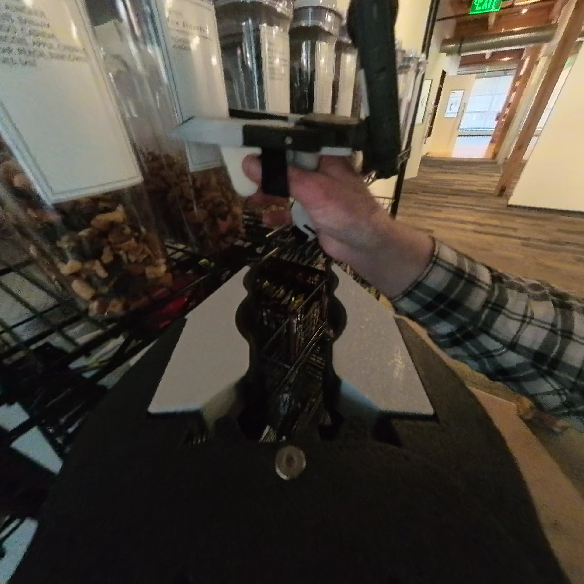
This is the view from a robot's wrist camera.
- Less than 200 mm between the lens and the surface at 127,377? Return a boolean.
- true
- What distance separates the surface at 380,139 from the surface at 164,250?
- 205 mm
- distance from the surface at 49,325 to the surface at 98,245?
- 109 mm
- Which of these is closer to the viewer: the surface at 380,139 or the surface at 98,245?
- the surface at 98,245
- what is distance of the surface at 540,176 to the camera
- 3867 mm
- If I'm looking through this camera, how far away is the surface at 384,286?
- 252 mm
